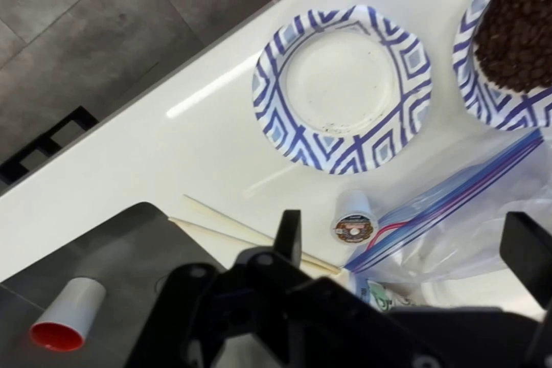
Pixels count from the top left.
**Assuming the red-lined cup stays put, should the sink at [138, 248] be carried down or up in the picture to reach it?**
down

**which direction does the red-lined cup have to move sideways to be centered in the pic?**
right

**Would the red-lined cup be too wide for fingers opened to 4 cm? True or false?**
true

